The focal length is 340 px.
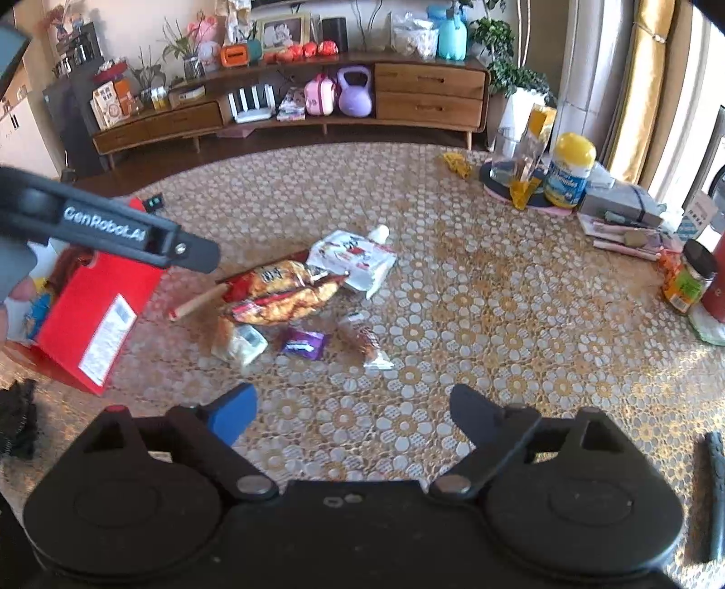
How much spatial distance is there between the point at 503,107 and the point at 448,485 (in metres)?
1.644

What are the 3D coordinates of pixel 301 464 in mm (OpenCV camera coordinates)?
(-42, 118, 236)

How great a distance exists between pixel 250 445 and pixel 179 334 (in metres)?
0.148

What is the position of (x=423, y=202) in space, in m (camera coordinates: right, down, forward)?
(0.091, -0.143, 0.431)

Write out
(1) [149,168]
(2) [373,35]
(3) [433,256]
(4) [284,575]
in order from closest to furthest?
(4) [284,575], (3) [433,256], (2) [373,35], (1) [149,168]

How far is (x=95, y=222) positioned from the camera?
9.0 centimetres

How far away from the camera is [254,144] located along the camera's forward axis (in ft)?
5.525

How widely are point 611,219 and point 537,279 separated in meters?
0.205

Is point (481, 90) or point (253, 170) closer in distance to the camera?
point (253, 170)

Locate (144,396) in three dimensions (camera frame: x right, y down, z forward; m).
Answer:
(-0.205, 0.084, 0.274)

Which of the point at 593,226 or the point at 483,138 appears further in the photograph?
the point at 483,138

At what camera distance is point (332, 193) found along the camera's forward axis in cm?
45.6

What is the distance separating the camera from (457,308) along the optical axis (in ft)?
1.047

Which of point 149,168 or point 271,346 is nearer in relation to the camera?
point 271,346

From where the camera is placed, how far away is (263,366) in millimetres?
291

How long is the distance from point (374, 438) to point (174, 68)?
2.372m

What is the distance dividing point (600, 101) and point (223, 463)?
1.700 m

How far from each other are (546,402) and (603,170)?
1.282ft

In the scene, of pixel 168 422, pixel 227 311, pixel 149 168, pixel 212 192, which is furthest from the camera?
pixel 149 168

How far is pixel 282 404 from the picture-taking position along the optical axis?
0.267 meters

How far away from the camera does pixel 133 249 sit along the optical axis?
0.106m

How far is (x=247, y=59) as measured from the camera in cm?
131.2

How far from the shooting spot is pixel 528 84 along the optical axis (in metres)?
1.094
